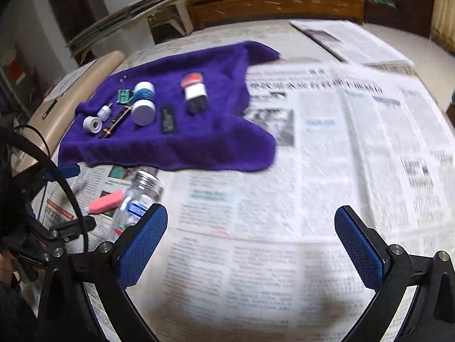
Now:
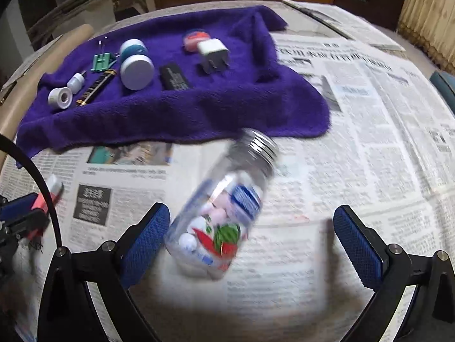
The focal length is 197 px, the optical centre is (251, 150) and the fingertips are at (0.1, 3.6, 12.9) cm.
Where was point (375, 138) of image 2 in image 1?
[323, 172]
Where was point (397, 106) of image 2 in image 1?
[367, 135]
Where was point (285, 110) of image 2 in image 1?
[230, 151]
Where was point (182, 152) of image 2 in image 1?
[164, 176]
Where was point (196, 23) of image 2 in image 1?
[196, 61]
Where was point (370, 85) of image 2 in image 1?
[341, 114]
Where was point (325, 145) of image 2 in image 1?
[264, 178]
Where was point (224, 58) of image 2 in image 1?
[202, 102]
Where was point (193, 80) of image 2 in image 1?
[180, 120]
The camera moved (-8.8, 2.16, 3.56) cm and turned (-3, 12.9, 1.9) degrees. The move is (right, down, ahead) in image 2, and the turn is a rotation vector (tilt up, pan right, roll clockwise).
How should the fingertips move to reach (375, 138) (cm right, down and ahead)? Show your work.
Same point in image 1: (323, 172)
Lens distortion: too large to triangulate
Estimated depth ~ 15.5 cm
Right of the camera ~ 11.4 cm
Down from the camera ~ -1.1 cm
Offset = (right, down, depth) - fingertips = (11.4, -1.1, 15.5) - (0.1, 3.6, 12.9) = (11.3, -4.7, 2.6) cm
Would closing now pinch that exact spot? no
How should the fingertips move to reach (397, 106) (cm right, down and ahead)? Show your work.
Same point in image 1: (367, 135)
Lens distortion: too large to triangulate
Estimated depth ~ 18.2 cm
Right of the camera ~ 17.3 cm
Down from the camera ~ -5.2 cm
Offset = (right, down, depth) - fingertips = (17.3, -5.2, 18.2) - (0.1, 3.6, 12.9) = (17.2, -8.8, 5.3) cm
Would closing now pinch that exact spot? no
